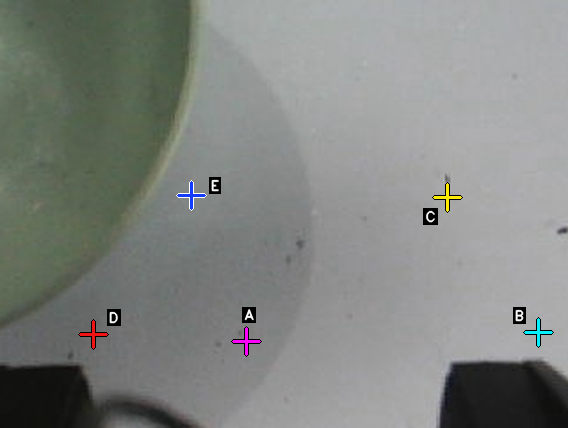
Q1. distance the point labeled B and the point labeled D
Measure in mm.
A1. About 120 millimetres

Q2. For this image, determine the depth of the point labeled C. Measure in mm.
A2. About 244 millimetres

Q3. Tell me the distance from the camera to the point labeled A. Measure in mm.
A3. About 239 millimetres

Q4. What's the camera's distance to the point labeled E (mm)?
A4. About 243 millimetres

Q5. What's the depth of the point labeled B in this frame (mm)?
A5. About 240 millimetres

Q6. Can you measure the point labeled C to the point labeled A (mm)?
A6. About 68 millimetres

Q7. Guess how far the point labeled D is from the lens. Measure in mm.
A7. About 238 millimetres

